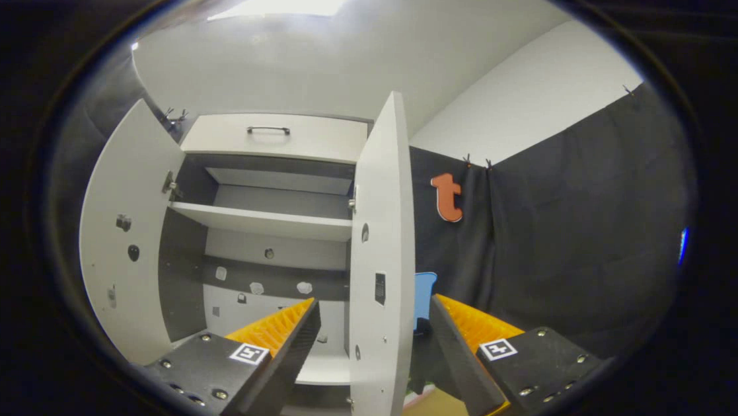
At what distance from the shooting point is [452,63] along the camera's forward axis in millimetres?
1469

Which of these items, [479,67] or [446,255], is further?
[479,67]

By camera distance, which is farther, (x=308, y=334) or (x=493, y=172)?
(x=493, y=172)

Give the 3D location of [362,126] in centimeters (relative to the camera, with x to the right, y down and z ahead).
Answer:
(-2.1, -27.9, 60.2)

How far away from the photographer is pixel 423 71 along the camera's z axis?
164.0cm

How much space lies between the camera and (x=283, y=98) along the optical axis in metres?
1.986

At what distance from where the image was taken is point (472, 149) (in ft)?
4.847

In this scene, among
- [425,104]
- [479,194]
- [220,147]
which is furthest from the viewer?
[425,104]

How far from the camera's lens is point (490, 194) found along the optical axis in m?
1.132

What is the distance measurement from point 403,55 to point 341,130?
1.666 meters

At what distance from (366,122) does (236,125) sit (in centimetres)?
40.7

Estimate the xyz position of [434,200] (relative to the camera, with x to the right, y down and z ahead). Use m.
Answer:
(0.321, -0.045, 1.008)

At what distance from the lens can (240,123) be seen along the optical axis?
20.18 inches

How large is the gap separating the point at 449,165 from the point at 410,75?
4.433 feet

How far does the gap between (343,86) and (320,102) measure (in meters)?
0.380

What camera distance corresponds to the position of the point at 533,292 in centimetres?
68.4

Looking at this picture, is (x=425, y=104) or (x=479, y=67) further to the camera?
(x=425, y=104)

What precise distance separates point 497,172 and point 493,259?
1.979 ft

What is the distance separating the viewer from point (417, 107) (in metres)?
2.156

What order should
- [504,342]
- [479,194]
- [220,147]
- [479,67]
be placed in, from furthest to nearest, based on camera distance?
[479,67] → [479,194] → [220,147] → [504,342]

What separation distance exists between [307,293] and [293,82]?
7.256 ft

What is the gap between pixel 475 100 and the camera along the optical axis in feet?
5.169

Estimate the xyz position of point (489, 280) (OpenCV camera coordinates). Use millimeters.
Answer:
(616, 421, 907)
